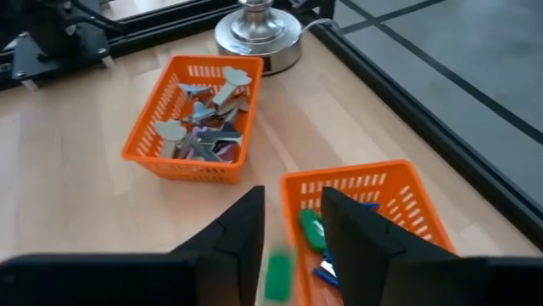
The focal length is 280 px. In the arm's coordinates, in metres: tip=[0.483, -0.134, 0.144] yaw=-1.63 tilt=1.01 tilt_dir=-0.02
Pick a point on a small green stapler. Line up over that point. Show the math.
Small green stapler: pixel (277, 276)
Where the gripper would land: (292, 283)
Error right in the picture ~ -0.012 m
Error up in the picture ~ 0.004 m
Picture right, in the arm's axes = (cos(yaw), sin(yaw)) = (cos(-1.63), sin(-1.63)) = (-0.059, -0.998)
Picture up, in the arm's axes = (-sin(yaw), cos(yaw)) = (0.998, -0.059)
Move = error right * picture right + error up * picture up = -0.012 * (-0.059, -0.998) + 0.004 * (0.998, -0.059) = (0.005, 0.012) m
Target = tip + move = (0.483, -0.134) + (0.005, 0.012) = (0.488, -0.122) m
Length of the move = sqrt(0.005**2 + 0.012**2) = 0.013 m
Lined up already (within 0.02 m)? 0.013 < 0.02, so yes
